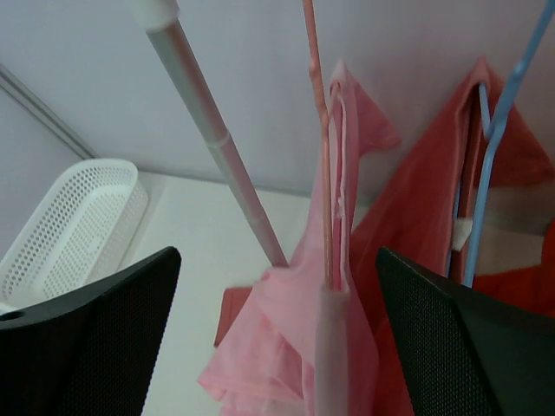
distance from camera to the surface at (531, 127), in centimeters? About 40.5 cm from the camera.
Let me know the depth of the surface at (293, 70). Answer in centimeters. That's 44.6 cm.
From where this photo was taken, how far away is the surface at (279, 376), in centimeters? It's about 47.9 cm away.
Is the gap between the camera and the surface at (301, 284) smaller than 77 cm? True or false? true
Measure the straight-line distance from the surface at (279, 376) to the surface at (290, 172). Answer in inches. Roughly 14.0 in.
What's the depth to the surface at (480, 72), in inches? Approximately 10.7 in.
